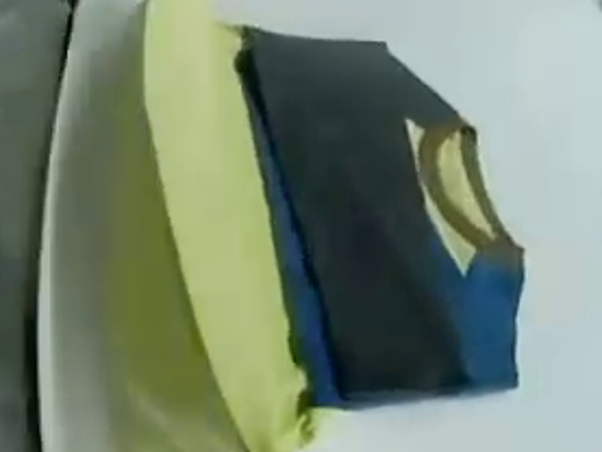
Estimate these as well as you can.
how far is point x=177, y=396 from point x=364, y=287 in real life
(Unit: centimeters) Number only.

13.2

How much further away from here is point x=557, y=142 than point x=164, y=335 (centimeters)? Number only.

23.8

the depth at point x=177, y=396 (centimeters)? Number only.

22.0

Estimate the distance between the camera and point x=364, y=287. (Unit: centimeters) Number only.

28.6

Camera-to-point x=520, y=383 range (centimeters)? Number only.

29.3

I wonder if point x=64, y=42 is further away from the camera than point x=83, y=422.

Yep.

